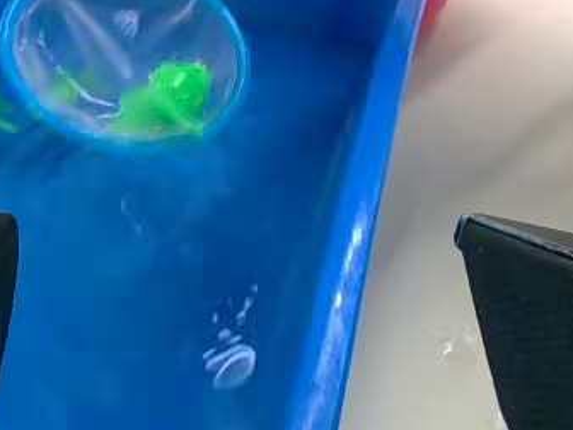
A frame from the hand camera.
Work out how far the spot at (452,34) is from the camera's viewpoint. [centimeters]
approximately 40.2 centimeters
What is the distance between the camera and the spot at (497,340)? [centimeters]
approximately 9.3 centimeters
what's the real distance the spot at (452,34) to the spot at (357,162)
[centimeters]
approximately 23.8 centimeters
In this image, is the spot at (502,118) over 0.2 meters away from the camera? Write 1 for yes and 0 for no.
1
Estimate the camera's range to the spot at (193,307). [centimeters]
approximately 21.7 centimeters
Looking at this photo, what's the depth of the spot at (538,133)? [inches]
approximately 13.8 inches
